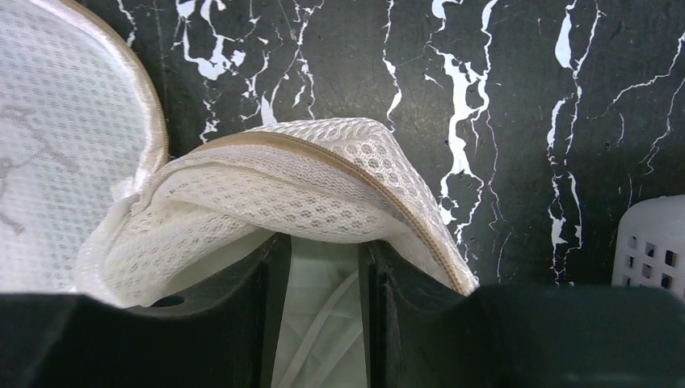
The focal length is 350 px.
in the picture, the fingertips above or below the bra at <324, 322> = Above.
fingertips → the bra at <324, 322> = 6.0 centimeters.
